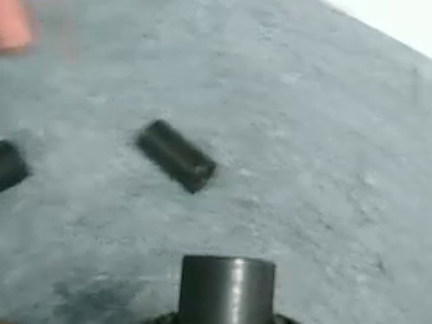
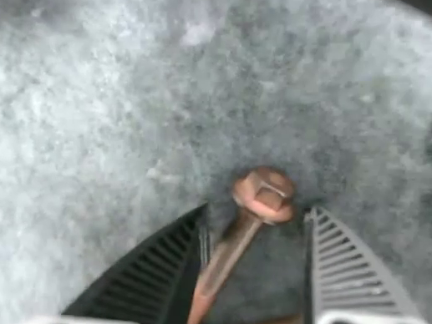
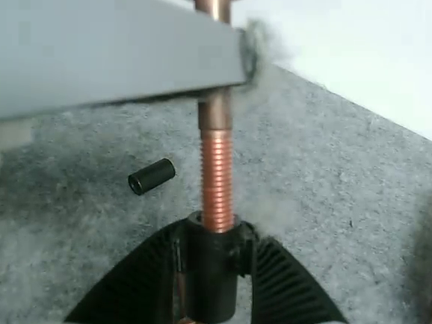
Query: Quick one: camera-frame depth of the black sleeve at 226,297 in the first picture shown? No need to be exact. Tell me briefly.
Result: 5 in.
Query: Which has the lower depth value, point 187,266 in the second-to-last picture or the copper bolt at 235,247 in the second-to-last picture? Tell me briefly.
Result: That's point 187,266 in the second-to-last picture.
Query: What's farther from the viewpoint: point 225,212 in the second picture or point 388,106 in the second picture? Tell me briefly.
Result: Point 225,212 in the second picture is more distant.
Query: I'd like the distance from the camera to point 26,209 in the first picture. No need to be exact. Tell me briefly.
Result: Estimated at 9 in.
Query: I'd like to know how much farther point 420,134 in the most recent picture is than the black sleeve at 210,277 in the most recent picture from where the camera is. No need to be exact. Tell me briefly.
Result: It's 12 in deeper.
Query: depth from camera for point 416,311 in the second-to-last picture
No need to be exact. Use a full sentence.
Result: The camera is 3 in from point 416,311 in the second-to-last picture.
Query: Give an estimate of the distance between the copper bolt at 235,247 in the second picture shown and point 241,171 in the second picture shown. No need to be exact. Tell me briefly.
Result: 1 in or so.
